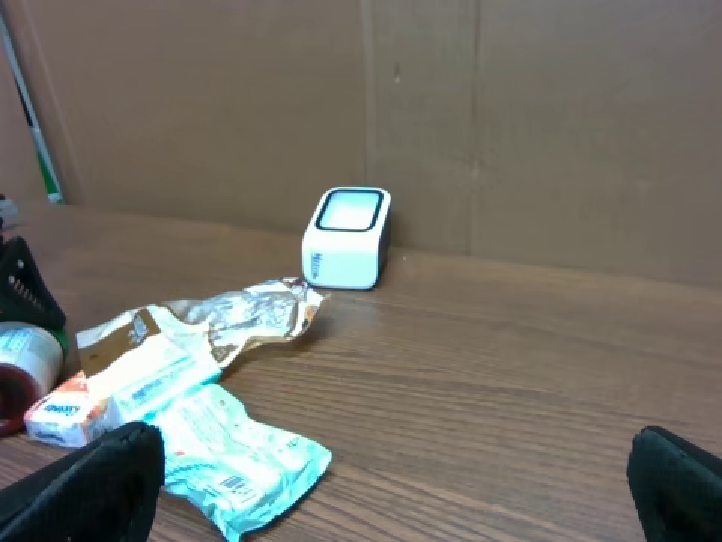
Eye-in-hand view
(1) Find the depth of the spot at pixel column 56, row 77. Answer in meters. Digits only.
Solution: 0.864
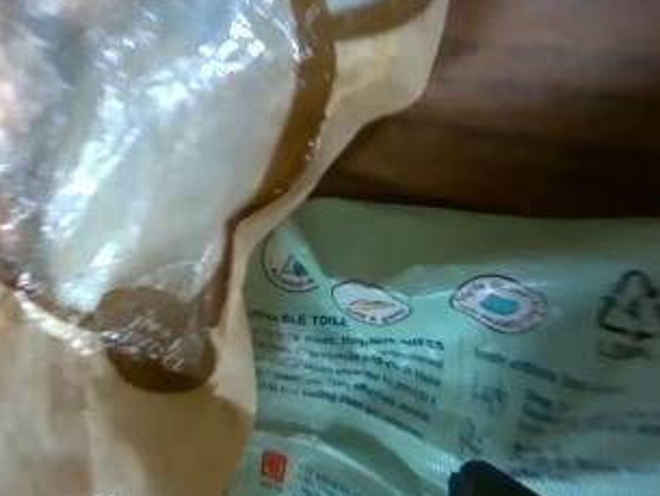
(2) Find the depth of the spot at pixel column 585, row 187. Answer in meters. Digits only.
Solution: 0.122
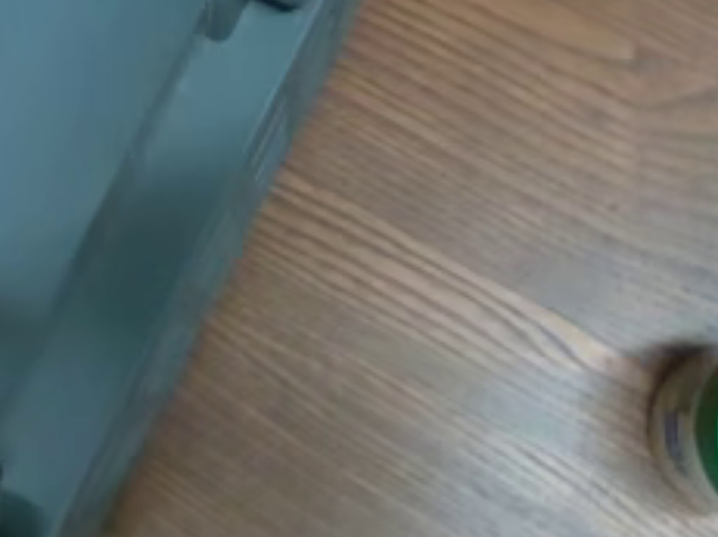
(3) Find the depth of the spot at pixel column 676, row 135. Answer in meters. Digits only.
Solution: 0.432
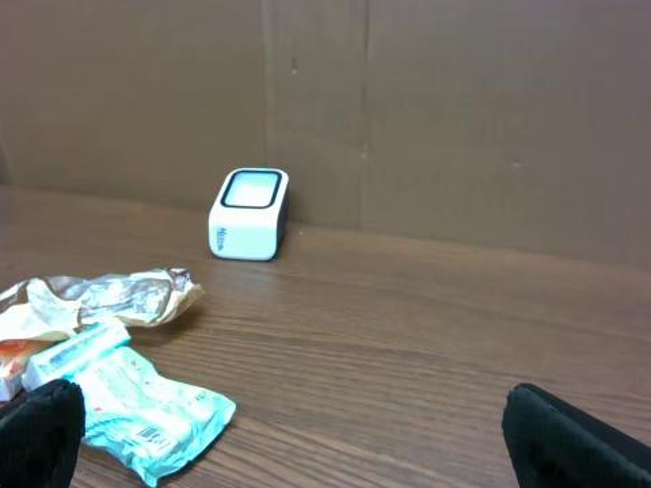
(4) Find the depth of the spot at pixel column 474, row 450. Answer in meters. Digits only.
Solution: 0.309
